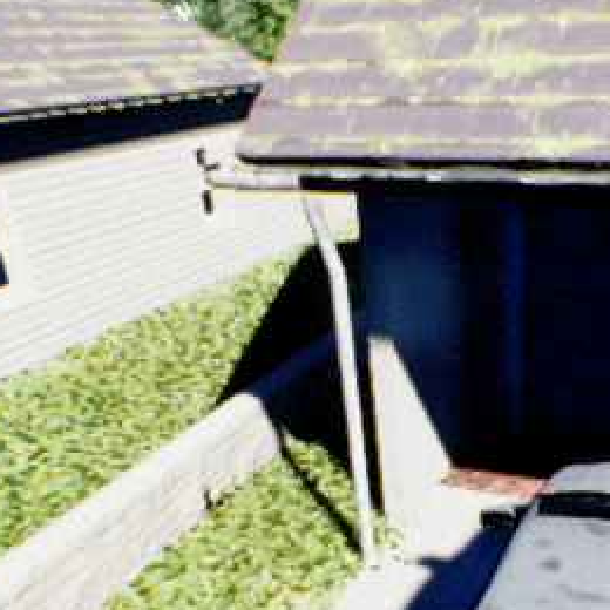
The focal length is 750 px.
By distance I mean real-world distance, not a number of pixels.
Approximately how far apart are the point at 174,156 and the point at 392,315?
9267mm

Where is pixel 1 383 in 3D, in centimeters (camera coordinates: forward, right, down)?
(1175, -417, 123)

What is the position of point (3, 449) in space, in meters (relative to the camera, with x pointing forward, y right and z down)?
(9.55, -3.43, 1.78)

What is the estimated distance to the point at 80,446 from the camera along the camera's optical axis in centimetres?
930

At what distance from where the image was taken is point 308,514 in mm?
7230

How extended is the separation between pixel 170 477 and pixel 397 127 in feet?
12.5

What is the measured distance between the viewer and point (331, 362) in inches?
373

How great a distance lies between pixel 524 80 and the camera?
485cm

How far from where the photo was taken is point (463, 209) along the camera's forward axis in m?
7.57

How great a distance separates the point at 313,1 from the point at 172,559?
4730mm

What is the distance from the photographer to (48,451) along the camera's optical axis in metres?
9.38

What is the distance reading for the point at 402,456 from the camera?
6656mm

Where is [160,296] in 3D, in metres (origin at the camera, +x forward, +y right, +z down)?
(14.48, -2.43, -0.03)

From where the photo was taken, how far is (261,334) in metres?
12.4

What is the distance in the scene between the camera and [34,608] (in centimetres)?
583

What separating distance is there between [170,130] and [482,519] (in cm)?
1117

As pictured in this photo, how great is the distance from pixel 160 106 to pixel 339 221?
24.6ft

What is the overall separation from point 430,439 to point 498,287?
179 centimetres
